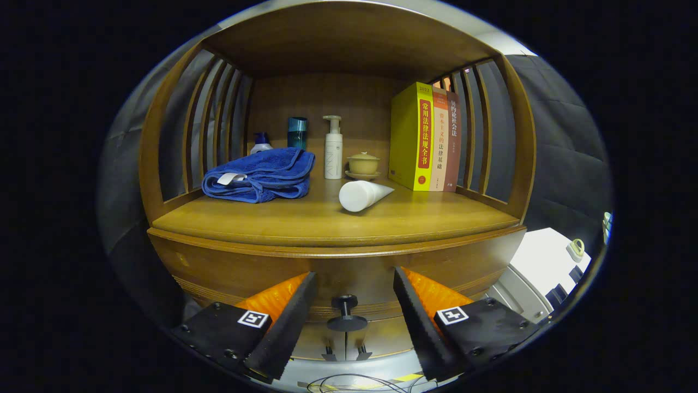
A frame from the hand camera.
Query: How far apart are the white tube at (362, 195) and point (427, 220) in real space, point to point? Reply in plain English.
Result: Close to 87 mm.
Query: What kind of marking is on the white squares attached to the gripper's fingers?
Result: Black square marker patterns
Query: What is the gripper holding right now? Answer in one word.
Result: Nothing
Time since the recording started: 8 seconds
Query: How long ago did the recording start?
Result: The recording started 8 seconds ago.
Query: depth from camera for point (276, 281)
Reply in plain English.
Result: Its depth is about 142 mm.
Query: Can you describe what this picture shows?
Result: A wide-angle view from above an open two-fingered gripper shows a wooden shelf holding a blue cloth, some bottles, a small lidded cup, a white tube and a few thick books.
